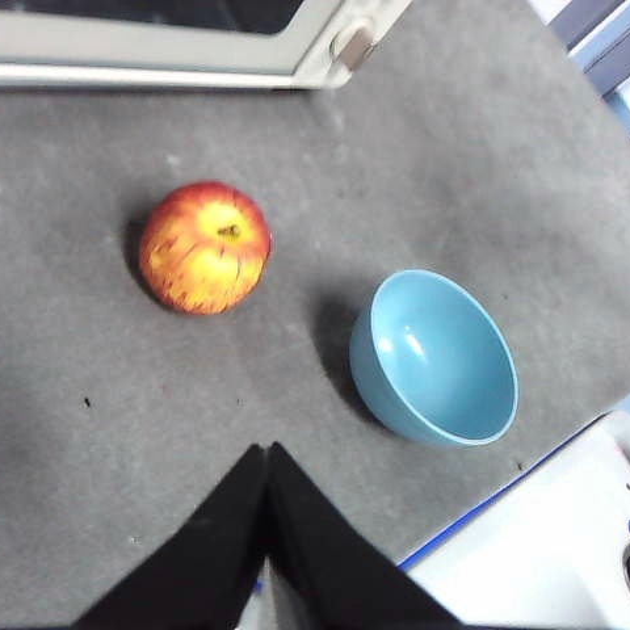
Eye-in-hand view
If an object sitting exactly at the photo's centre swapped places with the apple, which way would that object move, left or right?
left
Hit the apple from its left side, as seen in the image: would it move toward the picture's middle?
yes
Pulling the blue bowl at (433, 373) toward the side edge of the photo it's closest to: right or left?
right
